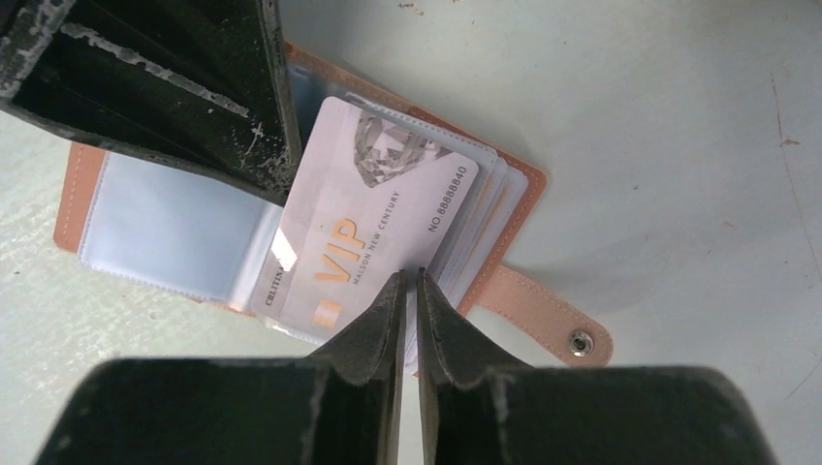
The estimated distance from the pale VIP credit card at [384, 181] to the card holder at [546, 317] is 0.10 meters.
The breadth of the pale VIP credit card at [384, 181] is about 0.05 meters.
